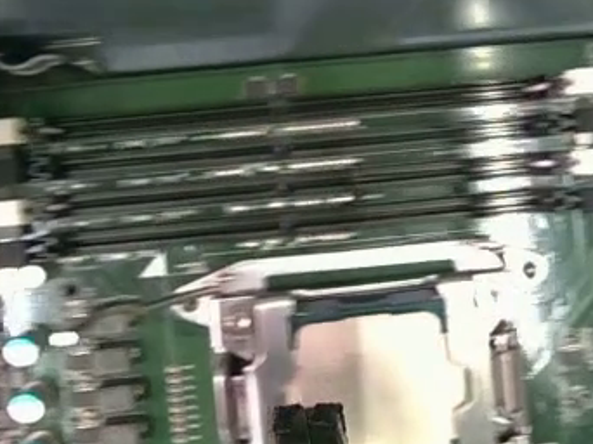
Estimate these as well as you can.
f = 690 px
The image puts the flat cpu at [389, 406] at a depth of 19.0 cm.
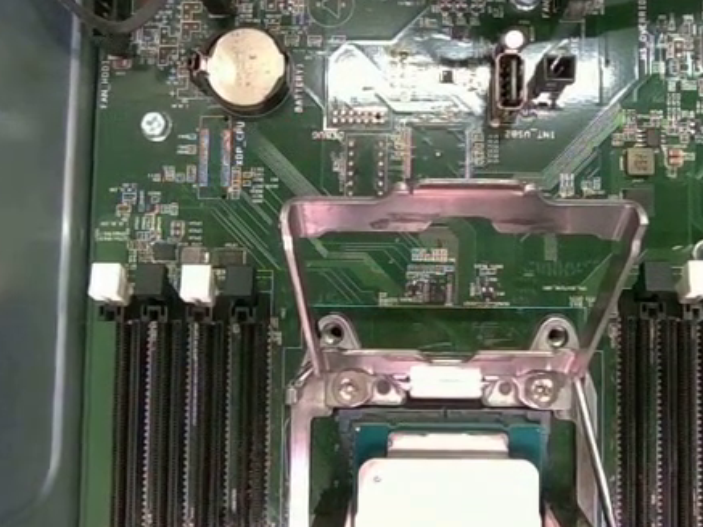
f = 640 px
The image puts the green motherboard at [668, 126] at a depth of 15.8 cm.
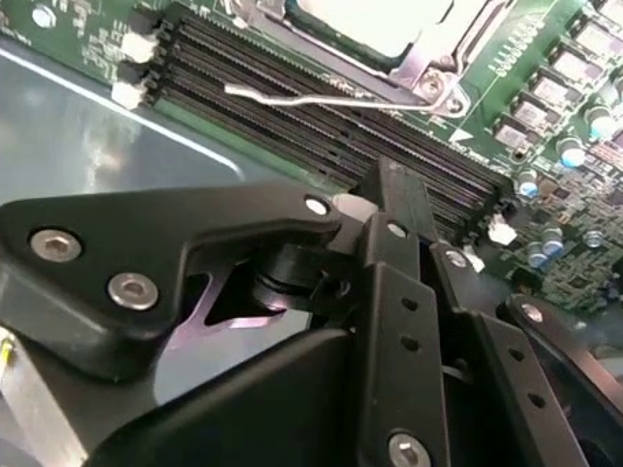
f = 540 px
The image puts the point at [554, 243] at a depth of 21.5 cm.
